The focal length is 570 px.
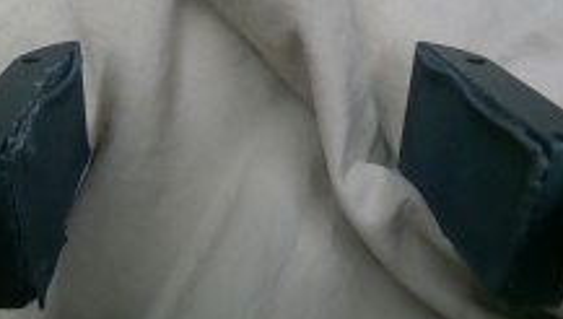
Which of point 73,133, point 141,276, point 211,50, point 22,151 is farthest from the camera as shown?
point 211,50

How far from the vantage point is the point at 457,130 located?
0.320ft

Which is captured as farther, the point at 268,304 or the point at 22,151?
the point at 268,304

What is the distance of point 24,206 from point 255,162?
0.219 feet

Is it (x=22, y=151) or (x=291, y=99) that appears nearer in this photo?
(x=22, y=151)

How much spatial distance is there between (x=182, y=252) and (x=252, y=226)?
1.7 centimetres

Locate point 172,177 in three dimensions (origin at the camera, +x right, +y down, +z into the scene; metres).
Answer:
(-0.025, 0.004, 0.129)

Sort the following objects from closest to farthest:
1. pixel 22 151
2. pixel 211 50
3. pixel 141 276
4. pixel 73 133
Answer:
pixel 22 151, pixel 73 133, pixel 141 276, pixel 211 50

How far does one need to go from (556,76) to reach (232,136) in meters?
0.089

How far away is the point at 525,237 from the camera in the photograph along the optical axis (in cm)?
8.4

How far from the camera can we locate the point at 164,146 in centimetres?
13.1

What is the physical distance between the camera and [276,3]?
13.3 centimetres

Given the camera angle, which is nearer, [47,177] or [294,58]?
[47,177]

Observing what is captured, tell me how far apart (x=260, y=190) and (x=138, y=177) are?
0.093 feet

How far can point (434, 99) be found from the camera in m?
0.104

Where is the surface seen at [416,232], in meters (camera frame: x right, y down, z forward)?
(0.027, 0.015, 0.123)

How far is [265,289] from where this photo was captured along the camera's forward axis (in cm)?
12.3

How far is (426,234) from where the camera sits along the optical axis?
0.402 ft

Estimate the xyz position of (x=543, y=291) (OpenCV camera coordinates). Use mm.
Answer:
(37, 19, 88)

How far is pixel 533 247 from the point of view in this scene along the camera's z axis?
0.085 m

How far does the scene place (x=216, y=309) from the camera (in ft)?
0.396

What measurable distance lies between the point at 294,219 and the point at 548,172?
0.062 m

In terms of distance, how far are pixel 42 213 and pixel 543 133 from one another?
72 millimetres
